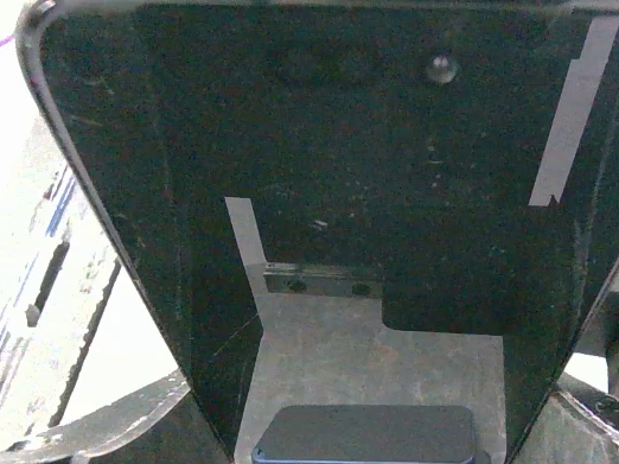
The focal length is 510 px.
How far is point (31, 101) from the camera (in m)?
0.40
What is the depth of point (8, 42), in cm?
42.3
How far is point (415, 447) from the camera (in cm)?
11.4
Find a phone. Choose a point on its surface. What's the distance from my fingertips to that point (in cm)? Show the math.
Where the fingertips would meet: at (367, 344), depth ≈ 15.0 cm
Phone: at (395, 439), depth ≈ 11.4 cm
Ahead = object depth - fingertip depth = 11.4 - 15.0 = -3.6 cm
Right of the fingertips ≈ 0.6 cm
Down from the fingertips ≈ 1.7 cm
Straight-line distance = √(ahead² + right² + down²) = √((-3.6)² + 0.6² + 1.7²) = 4.0 cm
